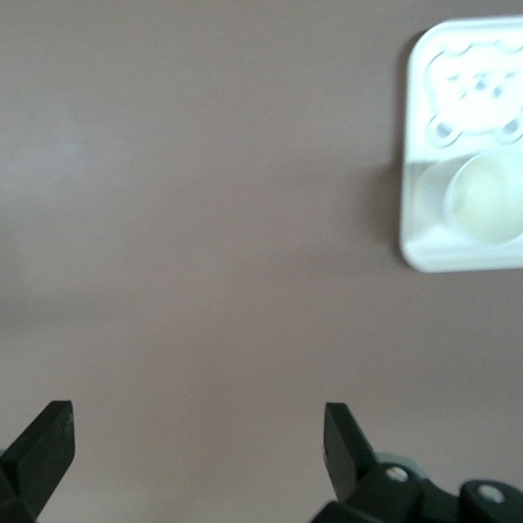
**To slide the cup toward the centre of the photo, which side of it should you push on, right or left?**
right

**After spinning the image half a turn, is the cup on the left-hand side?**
yes

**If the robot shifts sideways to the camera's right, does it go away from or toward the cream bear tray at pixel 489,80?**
toward

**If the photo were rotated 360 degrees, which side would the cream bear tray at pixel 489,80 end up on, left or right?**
right

